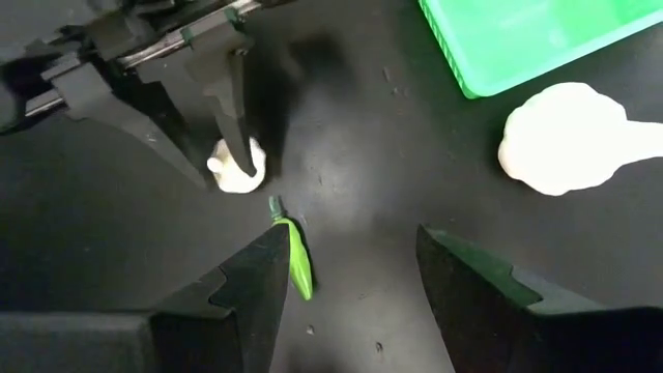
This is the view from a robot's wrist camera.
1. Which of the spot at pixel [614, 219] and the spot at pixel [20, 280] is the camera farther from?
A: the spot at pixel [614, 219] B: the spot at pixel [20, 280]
B
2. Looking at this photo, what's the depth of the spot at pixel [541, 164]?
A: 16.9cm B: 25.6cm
A
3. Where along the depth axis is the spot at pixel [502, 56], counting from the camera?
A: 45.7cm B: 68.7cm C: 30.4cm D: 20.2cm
D
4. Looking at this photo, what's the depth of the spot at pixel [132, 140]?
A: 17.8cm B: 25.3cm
B
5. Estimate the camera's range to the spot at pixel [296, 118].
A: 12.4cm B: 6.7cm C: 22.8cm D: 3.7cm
C
